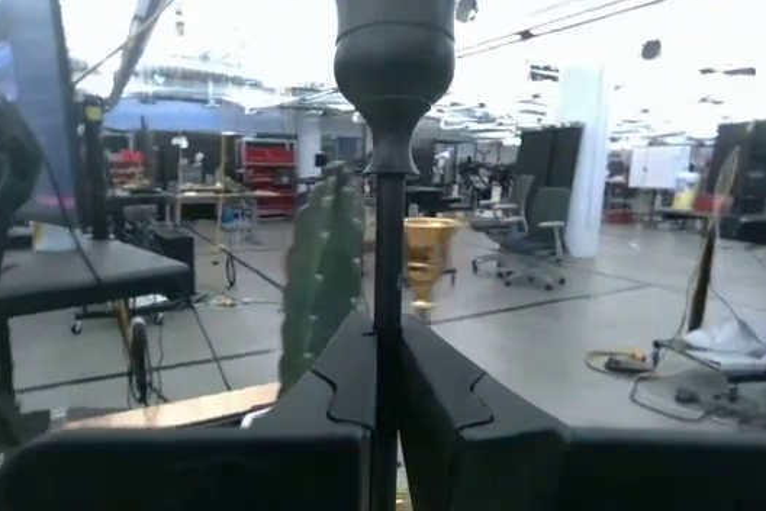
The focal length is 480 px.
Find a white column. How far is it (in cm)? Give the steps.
Location: (585, 83)
Edges: (577, 256), (584, 67)
Span in pixels = sqrt((584 - 577)^2 + (256 - 67)^2) = 189 px
Physical span ≈ 193.2 cm
Depth = focal length * physical span / span in pixels = 480 * 193.2 / 189 = 490.7 cm
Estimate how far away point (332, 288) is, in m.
0.375
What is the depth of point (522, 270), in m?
4.616
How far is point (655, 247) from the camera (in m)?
5.387
